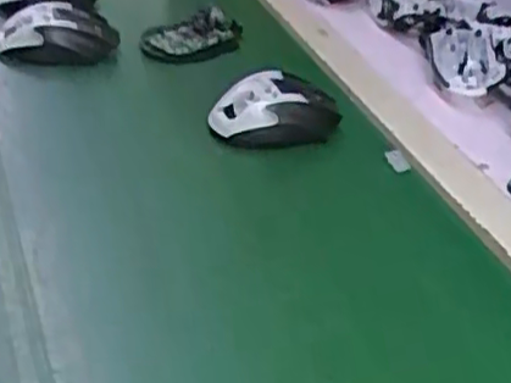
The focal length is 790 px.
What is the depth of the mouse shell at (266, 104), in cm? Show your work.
Opposite edges: (206, 117), (341, 116)
Physical span ≈ 11.7 cm
Span in pixels = √((341 − 206)² + (117 − 116)²) = 135 px
Distance from the camera = focal length × physical span ÷ span in pixels = 790 × 11.7 ÷ 135 = 68.5 cm
